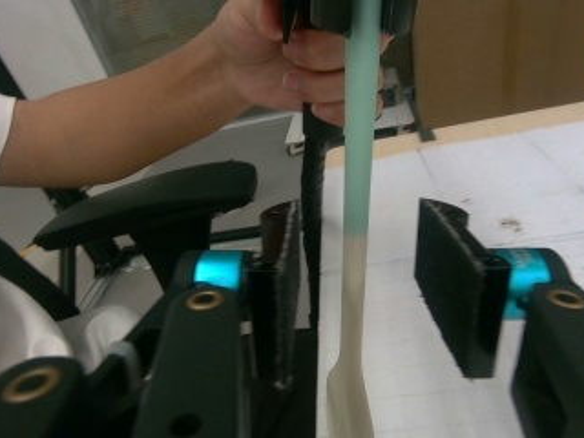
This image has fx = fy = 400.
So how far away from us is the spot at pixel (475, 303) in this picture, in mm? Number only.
76
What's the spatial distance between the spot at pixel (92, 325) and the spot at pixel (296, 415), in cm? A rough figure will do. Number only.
21
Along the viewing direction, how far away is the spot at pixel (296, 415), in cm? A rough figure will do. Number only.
32
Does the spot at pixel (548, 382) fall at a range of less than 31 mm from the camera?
no
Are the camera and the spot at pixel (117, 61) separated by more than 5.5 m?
no
